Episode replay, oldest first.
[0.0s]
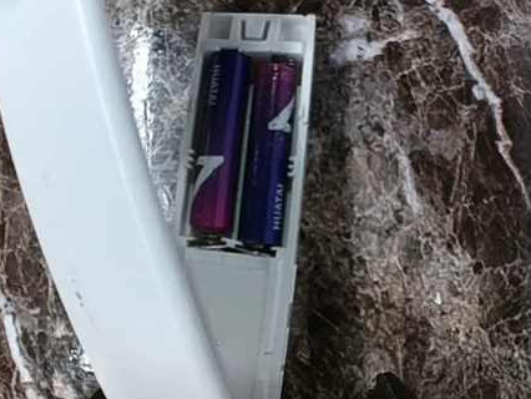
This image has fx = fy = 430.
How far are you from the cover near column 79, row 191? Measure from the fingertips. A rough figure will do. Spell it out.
sixty-six millimetres
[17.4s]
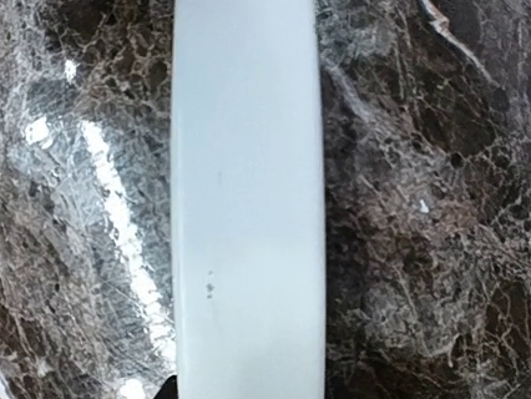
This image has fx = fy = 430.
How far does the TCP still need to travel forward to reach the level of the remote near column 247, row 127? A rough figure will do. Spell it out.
twelve millimetres
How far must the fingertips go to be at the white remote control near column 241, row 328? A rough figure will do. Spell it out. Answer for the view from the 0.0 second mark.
twenty millimetres
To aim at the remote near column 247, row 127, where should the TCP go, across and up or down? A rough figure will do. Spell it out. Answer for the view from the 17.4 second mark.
left two millimetres, up sixty-two millimetres
